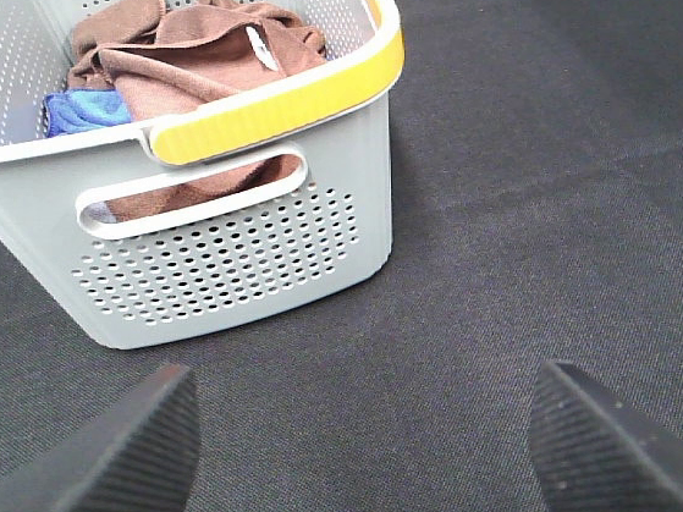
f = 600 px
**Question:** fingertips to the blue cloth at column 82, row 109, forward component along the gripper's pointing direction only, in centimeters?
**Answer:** 39 cm

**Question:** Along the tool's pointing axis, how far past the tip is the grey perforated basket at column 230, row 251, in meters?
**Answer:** 0.24 m

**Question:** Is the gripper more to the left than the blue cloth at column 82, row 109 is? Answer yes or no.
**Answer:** no

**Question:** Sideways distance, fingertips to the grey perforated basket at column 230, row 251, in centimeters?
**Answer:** 8 cm to the left

